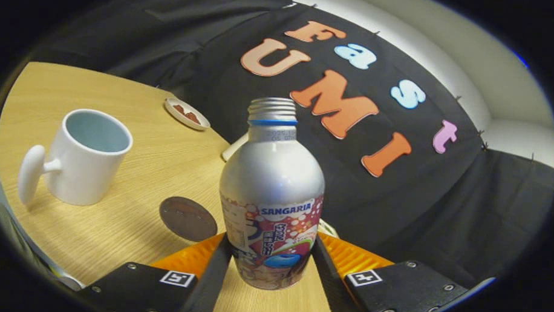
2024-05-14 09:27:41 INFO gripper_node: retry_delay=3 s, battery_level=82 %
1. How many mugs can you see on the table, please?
There is one mug on the table.
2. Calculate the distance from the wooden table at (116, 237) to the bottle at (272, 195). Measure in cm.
19.5 cm.
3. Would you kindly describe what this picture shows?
A gripper with black and orange fingers is around an open silver Sangaria bottle at a wooden table, with a mug and a dark round disc nearby and colourful letters on a black cloth behind.
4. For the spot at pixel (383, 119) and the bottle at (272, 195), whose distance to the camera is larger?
The spot at pixel (383, 119).
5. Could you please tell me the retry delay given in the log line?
The retry delay is 3 s.
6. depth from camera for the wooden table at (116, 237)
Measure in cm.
13.9 cm.
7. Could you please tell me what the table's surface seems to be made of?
Light-coloured wood
